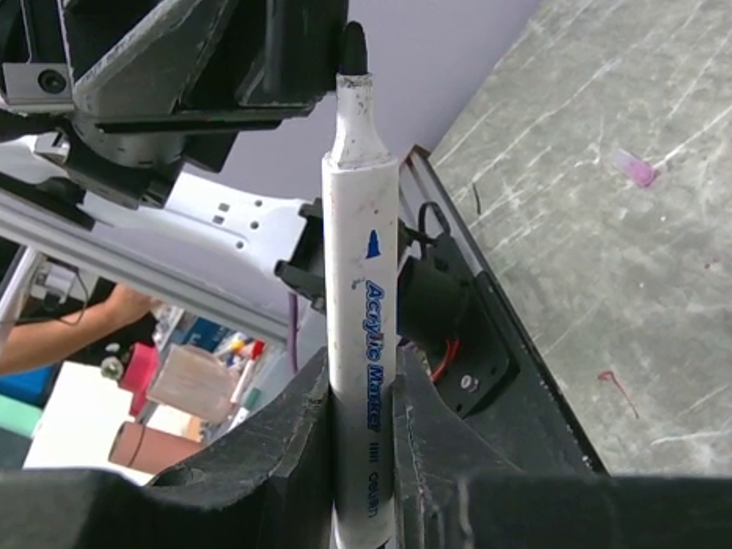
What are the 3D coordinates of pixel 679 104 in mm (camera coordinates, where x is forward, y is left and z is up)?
(402, -208, 113)

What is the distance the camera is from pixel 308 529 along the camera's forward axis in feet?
0.289

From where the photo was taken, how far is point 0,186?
46.8cm

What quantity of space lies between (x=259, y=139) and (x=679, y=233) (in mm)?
489

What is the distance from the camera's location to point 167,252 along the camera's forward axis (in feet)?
2.488

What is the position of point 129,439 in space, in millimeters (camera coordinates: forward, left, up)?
(884, 337, -236)

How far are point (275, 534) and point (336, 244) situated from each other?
52 millimetres

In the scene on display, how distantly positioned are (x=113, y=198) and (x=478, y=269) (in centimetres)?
31.5

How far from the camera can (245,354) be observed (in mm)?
960

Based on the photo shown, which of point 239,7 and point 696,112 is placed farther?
point 696,112

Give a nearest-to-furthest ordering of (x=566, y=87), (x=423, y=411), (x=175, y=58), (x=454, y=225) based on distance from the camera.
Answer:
1. (x=423, y=411)
2. (x=175, y=58)
3. (x=566, y=87)
4. (x=454, y=225)

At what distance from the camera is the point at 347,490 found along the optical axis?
0.392 feet

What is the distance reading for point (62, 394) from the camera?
2.729 metres

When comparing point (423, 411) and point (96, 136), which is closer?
point (423, 411)

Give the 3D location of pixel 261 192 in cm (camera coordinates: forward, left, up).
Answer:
(74.8, 12.5, 9.8)

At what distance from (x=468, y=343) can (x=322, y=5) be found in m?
0.402

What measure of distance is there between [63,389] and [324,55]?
9.915 feet

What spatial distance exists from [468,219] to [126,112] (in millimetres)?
455

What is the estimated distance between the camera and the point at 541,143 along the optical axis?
525mm

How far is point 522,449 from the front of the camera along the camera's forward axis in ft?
1.273

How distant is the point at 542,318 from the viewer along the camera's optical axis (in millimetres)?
428

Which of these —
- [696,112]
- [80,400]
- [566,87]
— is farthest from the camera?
[80,400]
